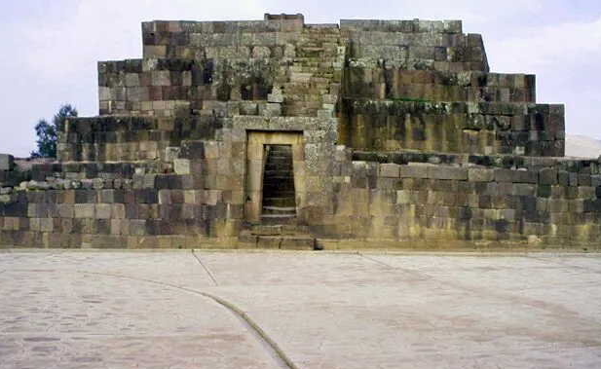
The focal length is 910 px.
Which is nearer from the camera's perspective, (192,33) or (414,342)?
(414,342)

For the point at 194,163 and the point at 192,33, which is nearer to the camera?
the point at 194,163

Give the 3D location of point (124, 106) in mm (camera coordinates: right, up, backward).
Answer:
(-4640, 2051, -23929)

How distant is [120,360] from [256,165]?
1234 centimetres

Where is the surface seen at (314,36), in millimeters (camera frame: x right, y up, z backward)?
(369, 4006, -24633)

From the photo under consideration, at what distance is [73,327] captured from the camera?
31.4 ft

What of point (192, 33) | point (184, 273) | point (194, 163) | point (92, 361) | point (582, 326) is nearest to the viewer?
point (92, 361)

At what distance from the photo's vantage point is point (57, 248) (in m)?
20.1

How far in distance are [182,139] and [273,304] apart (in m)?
11.4

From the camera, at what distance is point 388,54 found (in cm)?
2448

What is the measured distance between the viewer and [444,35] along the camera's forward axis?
24.8m

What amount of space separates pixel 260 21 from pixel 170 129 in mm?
4300

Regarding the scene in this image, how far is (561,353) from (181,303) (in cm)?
504

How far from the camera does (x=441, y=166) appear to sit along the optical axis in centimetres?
2045

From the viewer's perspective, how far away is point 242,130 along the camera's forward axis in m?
19.9

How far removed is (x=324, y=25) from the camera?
25.0 metres

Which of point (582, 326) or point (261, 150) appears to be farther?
point (261, 150)

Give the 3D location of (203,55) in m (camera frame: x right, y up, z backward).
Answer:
(-2.60, 3.43, -24.28)

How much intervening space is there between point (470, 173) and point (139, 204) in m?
7.35

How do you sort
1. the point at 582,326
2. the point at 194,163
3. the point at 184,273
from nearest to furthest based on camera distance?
the point at 582,326 < the point at 184,273 < the point at 194,163

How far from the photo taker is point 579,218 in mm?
20297

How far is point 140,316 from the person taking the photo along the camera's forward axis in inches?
407

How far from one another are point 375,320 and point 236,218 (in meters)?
10.1
